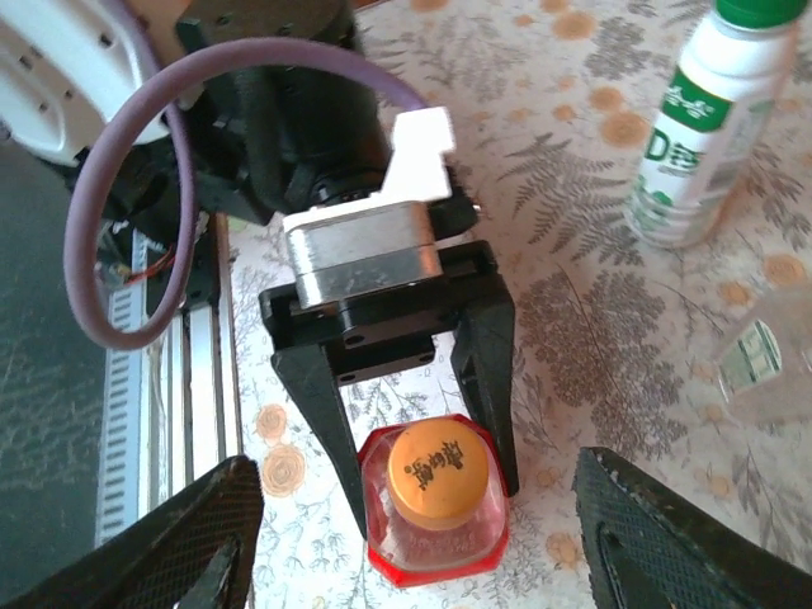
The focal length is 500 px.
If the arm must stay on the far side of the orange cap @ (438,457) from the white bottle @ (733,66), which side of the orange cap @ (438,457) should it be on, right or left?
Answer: left
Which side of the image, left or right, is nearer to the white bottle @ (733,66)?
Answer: right
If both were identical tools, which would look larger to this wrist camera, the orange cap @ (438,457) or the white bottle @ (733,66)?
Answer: the orange cap
